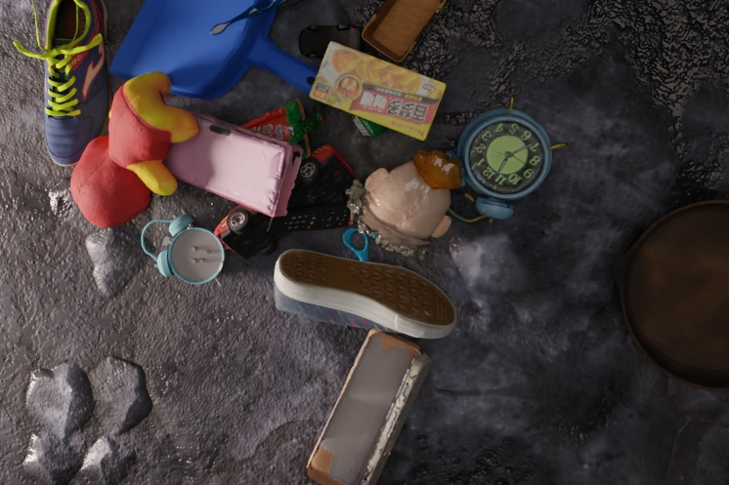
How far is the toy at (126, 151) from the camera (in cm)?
114.3
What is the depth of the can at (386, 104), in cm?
113.6
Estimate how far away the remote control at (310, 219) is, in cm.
113.5
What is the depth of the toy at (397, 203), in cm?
110.2
